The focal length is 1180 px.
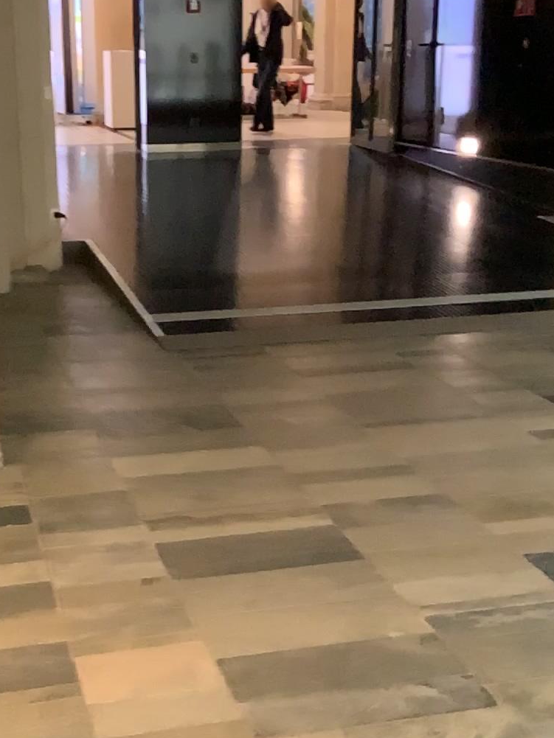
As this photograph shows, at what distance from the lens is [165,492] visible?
4016mm

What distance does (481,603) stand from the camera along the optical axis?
3266mm

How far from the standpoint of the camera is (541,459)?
437cm

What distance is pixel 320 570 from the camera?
11.3ft

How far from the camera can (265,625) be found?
3.12 m

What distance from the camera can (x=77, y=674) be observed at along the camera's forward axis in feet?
9.31

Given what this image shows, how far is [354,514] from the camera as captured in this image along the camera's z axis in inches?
152
